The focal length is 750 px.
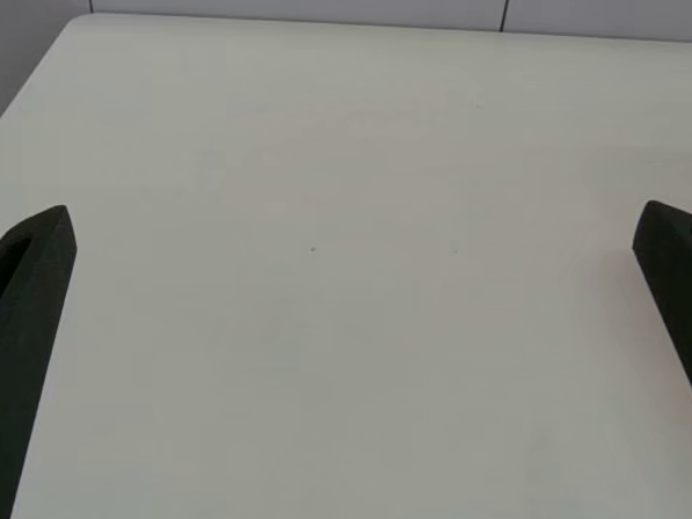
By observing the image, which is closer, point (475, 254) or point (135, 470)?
point (135, 470)

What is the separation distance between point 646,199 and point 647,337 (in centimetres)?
14.5

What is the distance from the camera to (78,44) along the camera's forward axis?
0.632m

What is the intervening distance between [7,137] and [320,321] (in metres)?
0.276

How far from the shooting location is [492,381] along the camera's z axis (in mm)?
385

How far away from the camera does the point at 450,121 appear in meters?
0.590

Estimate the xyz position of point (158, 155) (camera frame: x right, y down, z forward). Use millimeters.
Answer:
(-131, -72, 514)

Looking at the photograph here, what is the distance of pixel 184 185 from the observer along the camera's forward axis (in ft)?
1.609

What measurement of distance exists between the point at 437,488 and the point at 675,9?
59.0cm

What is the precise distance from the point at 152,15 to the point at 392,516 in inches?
21.46

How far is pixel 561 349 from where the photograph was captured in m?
0.409

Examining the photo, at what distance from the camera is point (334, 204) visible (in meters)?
0.490

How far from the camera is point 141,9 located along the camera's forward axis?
699 millimetres

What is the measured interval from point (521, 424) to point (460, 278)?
4.17 inches

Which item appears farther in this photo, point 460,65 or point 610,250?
point 460,65

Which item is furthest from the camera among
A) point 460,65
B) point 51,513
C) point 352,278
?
point 460,65

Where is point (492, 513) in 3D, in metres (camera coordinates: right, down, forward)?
(0.063, 0.110, 0.327)

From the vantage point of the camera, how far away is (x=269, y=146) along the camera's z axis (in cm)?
53.6

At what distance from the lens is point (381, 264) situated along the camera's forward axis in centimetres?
44.9

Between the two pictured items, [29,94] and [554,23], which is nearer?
[29,94]

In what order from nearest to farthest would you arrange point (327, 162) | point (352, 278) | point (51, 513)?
point (51, 513) → point (352, 278) → point (327, 162)

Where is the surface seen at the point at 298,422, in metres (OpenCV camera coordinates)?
(-0.023, 0.077, 0.353)

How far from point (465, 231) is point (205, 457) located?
230mm
